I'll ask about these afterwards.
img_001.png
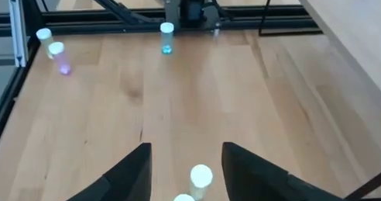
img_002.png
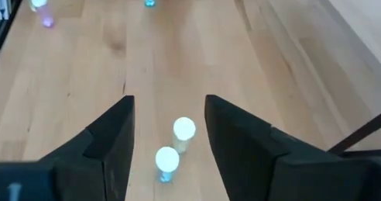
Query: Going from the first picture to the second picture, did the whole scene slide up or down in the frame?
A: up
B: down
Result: A
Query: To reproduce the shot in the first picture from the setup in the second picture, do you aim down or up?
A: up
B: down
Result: A
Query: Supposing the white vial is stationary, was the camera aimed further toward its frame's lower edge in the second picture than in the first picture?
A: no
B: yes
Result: B
